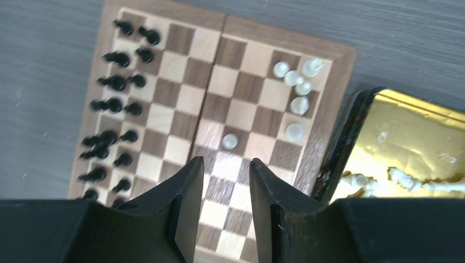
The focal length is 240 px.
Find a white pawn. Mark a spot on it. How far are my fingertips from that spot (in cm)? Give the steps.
Where the fingertips would meet: pixel (224, 163), depth: about 14.9 cm
White pawn: pixel (299, 103), depth: about 25.0 cm
Forward = object depth - fingertip depth = 25.0 - 14.9 = 10.1 cm
Right of the fingertips: about 7.7 cm
Down from the fingertips: about -5.0 cm
Straight-line distance = sqrt(forward^2 + right^2 + down^2) = sqrt(10.1^2 + 7.7^2 + (-5.0)^2) = 13.6 cm
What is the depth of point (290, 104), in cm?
25.7
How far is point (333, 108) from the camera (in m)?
0.25
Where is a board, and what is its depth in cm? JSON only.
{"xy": [212, 95], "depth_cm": 26.6}
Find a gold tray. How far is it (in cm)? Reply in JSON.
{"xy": [410, 139], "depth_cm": 26.6}
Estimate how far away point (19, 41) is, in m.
0.32
